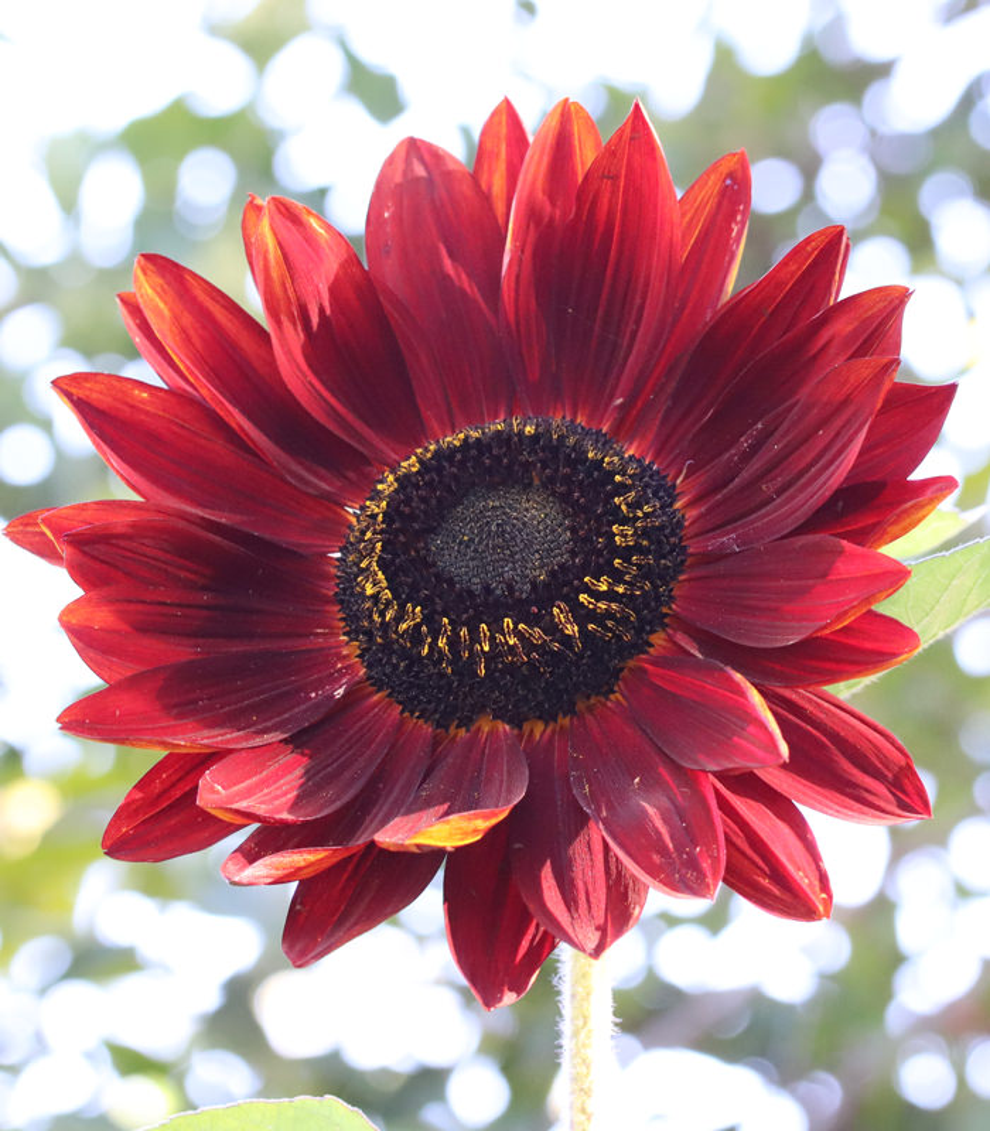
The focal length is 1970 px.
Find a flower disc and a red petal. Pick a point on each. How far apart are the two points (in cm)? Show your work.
Flower disc: at (511, 573), depth ≈ 31.8 cm
Red petal: at (611, 273), depth ≈ 30.7 cm
Difference across the image ≈ 4.9 cm
Depth difference = 31.8 - 30.7 = 1.1 cm
Total distance = sqrt(difference across the image^2 + depth difference^2) = sqrt(4.9^2 + 1.1^2) = 5.0 cm
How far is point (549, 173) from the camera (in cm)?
29.9
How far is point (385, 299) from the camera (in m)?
0.32
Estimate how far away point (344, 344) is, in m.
0.32
